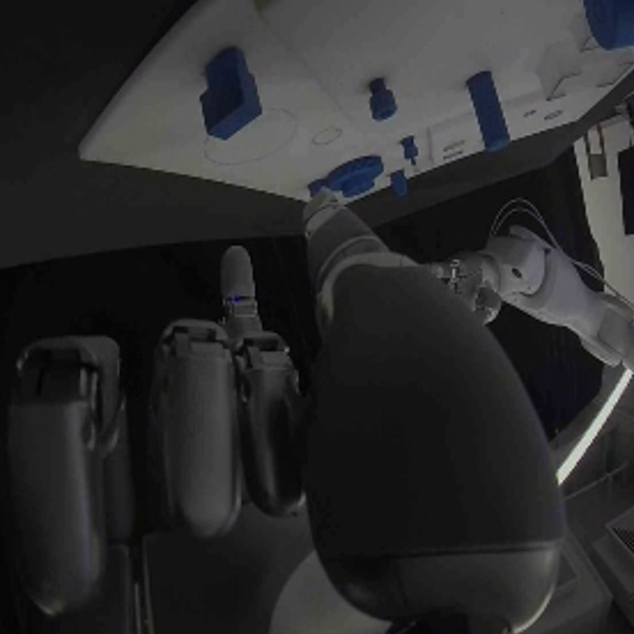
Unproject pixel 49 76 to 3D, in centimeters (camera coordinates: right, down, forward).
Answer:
(-11.0, -8.1, 8.3)

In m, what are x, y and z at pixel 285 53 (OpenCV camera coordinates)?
(-0.014, -0.101, 0.127)

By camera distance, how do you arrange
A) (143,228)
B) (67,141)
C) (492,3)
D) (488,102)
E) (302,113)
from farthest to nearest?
(143,228)
(302,113)
(488,102)
(67,141)
(492,3)

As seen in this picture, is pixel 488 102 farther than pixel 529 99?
No

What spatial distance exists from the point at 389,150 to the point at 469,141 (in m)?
0.12

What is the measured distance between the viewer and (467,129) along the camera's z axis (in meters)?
0.28

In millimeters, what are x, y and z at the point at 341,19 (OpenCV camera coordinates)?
(11, -93, 99)

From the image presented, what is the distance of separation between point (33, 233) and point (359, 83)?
10.42 inches

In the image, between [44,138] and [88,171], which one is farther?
[88,171]

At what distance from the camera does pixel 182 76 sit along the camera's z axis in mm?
117

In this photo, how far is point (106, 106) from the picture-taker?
0.12 m

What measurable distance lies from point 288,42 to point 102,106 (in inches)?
3.79

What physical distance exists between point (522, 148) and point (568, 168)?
150.5 cm

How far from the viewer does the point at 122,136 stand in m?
0.14

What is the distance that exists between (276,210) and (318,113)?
0.744 ft

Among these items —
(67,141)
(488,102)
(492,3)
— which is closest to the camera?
(492,3)

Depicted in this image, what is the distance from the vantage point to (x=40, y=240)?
201mm

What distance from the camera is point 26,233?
17.9cm

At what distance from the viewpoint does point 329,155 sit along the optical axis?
0.27 m

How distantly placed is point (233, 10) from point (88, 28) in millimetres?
57

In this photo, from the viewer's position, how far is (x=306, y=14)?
9.2 centimetres

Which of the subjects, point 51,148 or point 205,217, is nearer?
point 51,148

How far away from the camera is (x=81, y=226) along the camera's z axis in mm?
220
